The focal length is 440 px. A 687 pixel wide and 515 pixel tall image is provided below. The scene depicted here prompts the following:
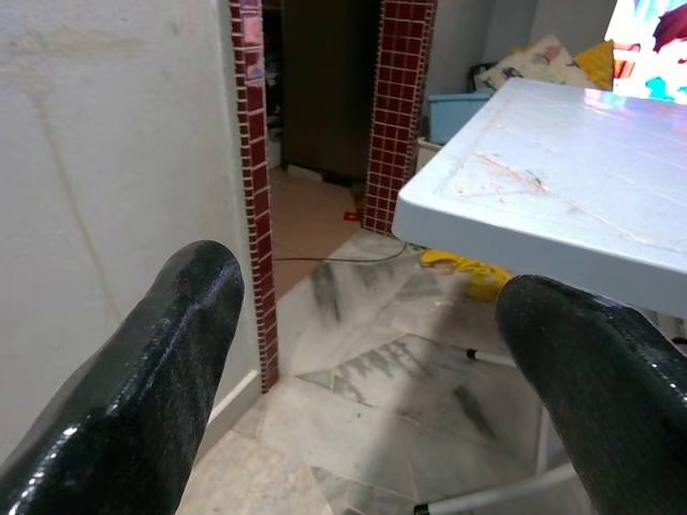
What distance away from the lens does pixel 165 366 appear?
6.3 centimetres

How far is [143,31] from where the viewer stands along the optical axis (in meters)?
0.587

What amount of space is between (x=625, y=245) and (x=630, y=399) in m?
0.370

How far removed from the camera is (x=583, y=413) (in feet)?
0.246

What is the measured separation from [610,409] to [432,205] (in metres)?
0.360

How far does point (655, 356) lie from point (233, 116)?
78.2 cm

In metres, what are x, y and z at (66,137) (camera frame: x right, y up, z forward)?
(-0.345, 0.149, 0.538)

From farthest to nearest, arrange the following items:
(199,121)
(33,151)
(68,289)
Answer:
(199,121) > (68,289) > (33,151)

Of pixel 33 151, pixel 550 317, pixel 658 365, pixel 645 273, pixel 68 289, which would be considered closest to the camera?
pixel 658 365

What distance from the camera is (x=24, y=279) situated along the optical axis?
0.540 metres

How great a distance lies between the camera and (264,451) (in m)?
0.979

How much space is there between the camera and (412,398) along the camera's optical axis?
112.5cm

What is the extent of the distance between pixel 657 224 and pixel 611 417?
0.431m

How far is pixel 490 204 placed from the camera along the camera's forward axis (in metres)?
0.428

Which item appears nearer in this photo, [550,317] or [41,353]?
[550,317]

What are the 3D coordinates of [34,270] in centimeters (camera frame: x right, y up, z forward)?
(-39.0, -1.6, 54.8)

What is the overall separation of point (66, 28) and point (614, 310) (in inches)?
24.83

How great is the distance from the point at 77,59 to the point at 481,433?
1060 mm

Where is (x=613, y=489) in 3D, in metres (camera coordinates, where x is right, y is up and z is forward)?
(0.042, -0.037, 0.069)

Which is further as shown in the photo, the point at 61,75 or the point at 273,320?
the point at 273,320

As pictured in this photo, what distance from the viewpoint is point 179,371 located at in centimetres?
6.7

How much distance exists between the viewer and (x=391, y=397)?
3.679 feet

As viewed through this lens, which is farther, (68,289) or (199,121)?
(199,121)
